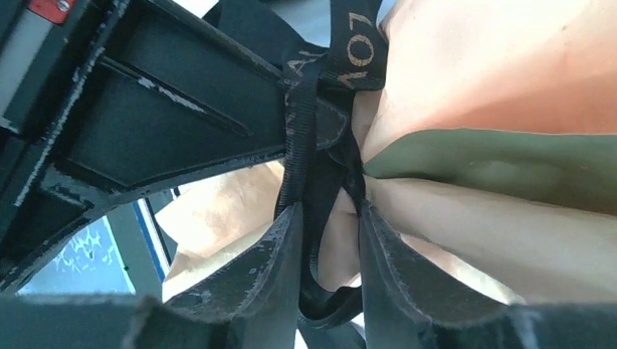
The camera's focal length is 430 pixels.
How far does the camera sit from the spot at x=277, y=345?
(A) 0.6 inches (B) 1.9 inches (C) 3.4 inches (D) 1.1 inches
(C) 3.4 inches
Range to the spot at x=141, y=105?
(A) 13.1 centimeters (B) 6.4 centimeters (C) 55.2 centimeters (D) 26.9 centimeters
(A) 13.1 centimeters
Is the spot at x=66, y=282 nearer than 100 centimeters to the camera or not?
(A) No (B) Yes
(B) Yes
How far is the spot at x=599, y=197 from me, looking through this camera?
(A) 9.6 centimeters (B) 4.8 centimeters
(A) 9.6 centimeters
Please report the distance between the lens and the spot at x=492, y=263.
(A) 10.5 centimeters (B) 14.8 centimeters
(A) 10.5 centimeters
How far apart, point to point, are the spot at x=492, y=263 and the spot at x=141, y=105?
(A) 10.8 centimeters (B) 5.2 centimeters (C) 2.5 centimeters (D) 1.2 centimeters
(A) 10.8 centimeters
